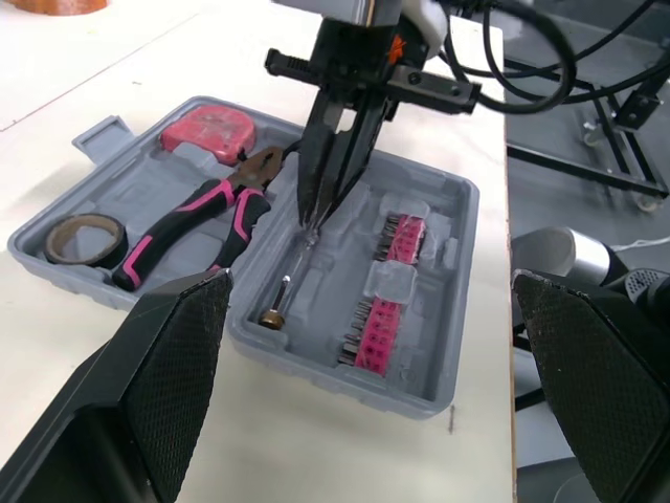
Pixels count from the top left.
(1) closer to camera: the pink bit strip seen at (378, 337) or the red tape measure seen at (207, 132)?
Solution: Closer: the pink bit strip
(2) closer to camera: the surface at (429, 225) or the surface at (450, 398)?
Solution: Closer: the surface at (450, 398)
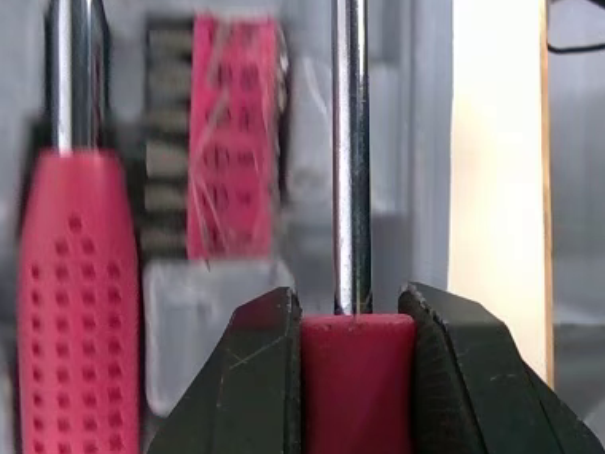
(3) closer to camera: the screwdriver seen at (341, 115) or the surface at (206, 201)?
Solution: Closer: the screwdriver seen at (341, 115)
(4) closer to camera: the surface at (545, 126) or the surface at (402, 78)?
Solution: Closer: the surface at (402, 78)
